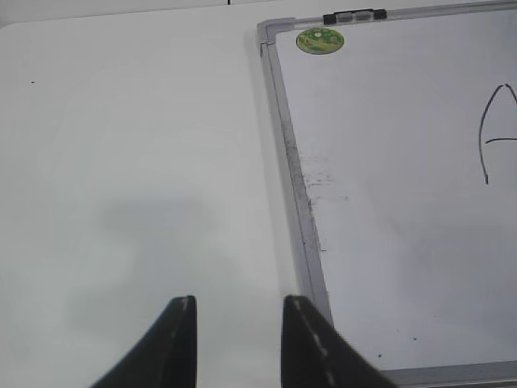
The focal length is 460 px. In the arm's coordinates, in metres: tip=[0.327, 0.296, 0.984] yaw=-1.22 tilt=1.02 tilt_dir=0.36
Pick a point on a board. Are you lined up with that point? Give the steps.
Board: pixel (398, 234)
Where the gripper would land if it went straight down: below the image
Offset right in the image ≈ 0.125 m
Offset up in the image ≈ 0.161 m
Image right, in the arm's axes = (cos(yaw), sin(yaw)) = (cos(-1.22), sin(-1.22)) = (0.344, -0.939)
Image up, in the arm's axes = (-sin(yaw), cos(yaw)) = (0.939, 0.344)
Move = offset right × image right + offset up × image up = 0.125 × (0.344, -0.939) + 0.161 × (0.939, 0.344) = (0.194, -0.062) m
New position = tip + move = (0.327, 0.296) + (0.194, -0.062) = (0.521, 0.234) m
Distance to move = √(0.194² + (-0.062)²) = 0.204 m
Lined up (within 0.02 m)? 0.204 ≥ 0.02, so no
